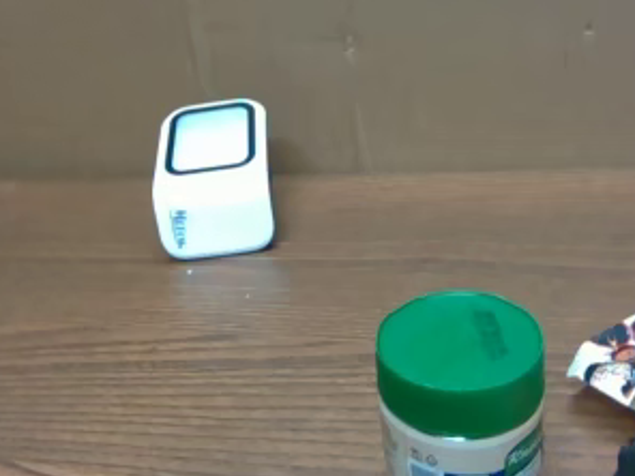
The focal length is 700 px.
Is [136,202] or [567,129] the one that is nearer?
[567,129]

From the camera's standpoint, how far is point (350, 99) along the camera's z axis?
24.79 inches

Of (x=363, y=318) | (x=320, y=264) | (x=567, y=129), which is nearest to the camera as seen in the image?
(x=363, y=318)

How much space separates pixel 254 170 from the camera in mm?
530

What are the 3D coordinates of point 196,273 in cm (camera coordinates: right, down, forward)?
(-9.3, 2.7, 52.7)

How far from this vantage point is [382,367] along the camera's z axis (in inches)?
10.93

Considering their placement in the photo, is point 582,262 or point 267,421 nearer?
point 267,421

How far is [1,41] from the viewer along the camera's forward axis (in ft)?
2.312

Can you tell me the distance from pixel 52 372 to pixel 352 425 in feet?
0.658

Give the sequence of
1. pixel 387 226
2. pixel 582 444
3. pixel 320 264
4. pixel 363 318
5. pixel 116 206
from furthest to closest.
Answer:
1. pixel 116 206
2. pixel 387 226
3. pixel 320 264
4. pixel 363 318
5. pixel 582 444

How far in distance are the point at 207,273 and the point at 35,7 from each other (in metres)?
0.357

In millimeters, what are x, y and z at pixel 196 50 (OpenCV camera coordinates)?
(-115, -177, 646)

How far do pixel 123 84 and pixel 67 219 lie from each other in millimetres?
149

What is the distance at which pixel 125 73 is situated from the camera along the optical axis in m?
0.680

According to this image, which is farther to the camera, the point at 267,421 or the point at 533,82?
the point at 533,82

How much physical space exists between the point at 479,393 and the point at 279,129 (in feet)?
1.471

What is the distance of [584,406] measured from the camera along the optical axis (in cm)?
35.6

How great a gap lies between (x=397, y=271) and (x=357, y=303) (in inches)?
1.85

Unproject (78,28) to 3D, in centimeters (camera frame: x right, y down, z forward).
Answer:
(-23.8, -20.8, 67.1)

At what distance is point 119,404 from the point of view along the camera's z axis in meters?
0.401

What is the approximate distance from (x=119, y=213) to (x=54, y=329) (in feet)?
0.617

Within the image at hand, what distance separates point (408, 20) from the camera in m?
0.582

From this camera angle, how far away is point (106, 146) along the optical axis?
73.2 centimetres
